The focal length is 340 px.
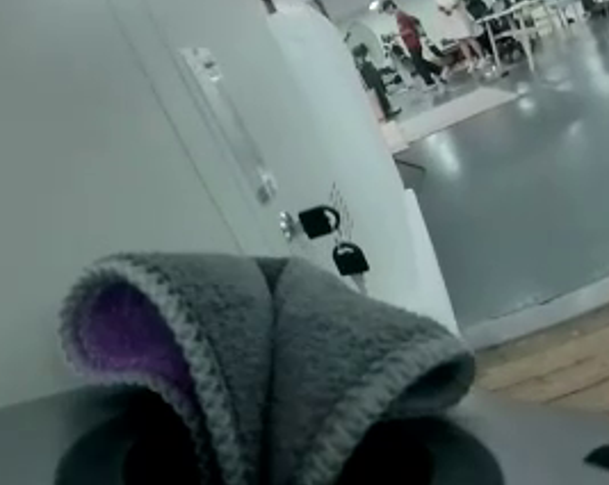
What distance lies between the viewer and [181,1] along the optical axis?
0.18 m

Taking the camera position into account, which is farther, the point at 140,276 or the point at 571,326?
the point at 571,326

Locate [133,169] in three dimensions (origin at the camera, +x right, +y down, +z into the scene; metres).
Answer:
(-0.060, -0.025, 0.110)

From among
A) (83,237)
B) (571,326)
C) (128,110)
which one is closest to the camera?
(83,237)

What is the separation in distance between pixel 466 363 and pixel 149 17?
193 millimetres

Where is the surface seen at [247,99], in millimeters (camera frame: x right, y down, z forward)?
(-41, -105, 235)

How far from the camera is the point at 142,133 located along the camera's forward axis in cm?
11.8

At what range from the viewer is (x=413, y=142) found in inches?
112.61

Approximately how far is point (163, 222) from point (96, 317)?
0.06 meters

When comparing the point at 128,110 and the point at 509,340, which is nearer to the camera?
the point at 128,110

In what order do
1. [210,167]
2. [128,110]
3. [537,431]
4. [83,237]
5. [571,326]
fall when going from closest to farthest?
[537,431]
[83,237]
[128,110]
[210,167]
[571,326]

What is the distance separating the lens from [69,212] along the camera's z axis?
3.22 inches

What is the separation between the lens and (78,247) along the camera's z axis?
0.08 metres

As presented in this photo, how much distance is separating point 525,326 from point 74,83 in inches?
51.90

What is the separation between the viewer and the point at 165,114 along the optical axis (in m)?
0.14

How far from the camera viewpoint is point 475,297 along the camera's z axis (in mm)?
1228

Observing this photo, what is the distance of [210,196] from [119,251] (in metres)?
0.06

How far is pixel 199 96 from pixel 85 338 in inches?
5.63

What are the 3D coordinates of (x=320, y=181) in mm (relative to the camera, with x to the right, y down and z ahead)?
(17, -64, 354)

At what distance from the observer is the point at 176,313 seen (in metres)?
0.06

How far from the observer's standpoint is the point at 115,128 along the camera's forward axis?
4.14 inches

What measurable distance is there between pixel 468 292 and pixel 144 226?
4.440ft

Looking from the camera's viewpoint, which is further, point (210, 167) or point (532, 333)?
point (532, 333)
